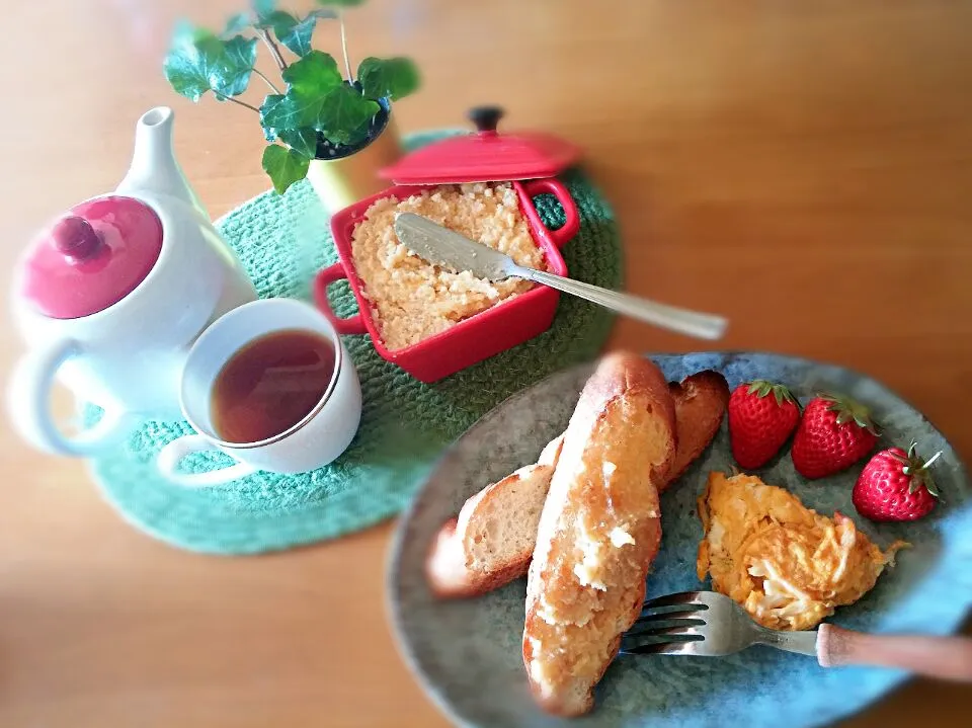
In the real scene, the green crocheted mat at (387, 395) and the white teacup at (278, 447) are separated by 3.2 inches, point to point.
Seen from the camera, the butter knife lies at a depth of 19.7 inches.
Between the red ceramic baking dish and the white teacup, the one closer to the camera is the white teacup.
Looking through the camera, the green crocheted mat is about 20.2 inches away.
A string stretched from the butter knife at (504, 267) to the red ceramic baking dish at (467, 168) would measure 3.0 inches.
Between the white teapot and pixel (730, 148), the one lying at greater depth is pixel (730, 148).
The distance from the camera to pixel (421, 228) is 20.6 inches.
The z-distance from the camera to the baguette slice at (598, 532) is 17.1 inches.
